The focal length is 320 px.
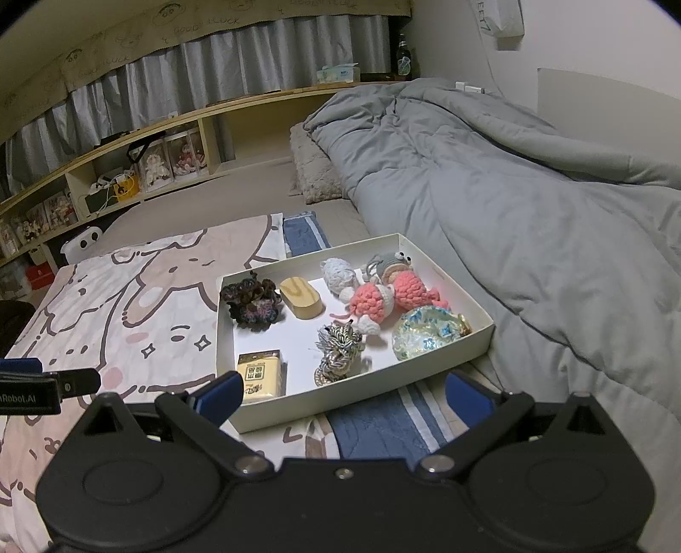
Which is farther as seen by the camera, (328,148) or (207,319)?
(328,148)

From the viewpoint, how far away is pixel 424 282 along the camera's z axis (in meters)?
0.491

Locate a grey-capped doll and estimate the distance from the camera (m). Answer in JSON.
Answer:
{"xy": [385, 264], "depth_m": 0.479}

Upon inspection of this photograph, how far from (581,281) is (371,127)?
29.04 inches

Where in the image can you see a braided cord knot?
(338, 348)

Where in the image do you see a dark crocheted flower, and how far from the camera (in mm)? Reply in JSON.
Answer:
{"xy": [251, 302], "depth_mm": 435}

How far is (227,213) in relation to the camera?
0.881 m

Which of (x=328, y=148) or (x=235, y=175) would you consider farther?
(x=235, y=175)

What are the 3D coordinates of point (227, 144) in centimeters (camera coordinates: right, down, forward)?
(-57.2, -72.7, 132.0)

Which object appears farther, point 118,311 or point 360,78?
point 360,78

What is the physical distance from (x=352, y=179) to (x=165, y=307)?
1.697 feet

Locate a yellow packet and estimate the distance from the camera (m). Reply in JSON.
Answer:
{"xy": [261, 374], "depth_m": 0.345}

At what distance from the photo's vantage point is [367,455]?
283 mm

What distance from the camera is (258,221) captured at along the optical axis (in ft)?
2.389

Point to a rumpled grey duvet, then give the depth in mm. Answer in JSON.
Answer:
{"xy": [531, 212], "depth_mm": 365}

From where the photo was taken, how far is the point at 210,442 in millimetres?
61

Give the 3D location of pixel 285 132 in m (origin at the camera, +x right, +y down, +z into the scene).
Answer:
(-0.291, -0.766, 1.331)

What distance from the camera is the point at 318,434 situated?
0.305 m

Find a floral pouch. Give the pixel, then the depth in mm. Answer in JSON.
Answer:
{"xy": [425, 332], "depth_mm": 367}

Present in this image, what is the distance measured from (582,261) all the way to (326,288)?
0.376 m

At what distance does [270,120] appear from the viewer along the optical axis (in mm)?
1287

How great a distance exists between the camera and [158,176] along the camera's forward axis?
115.2 centimetres

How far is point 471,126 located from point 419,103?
207 millimetres
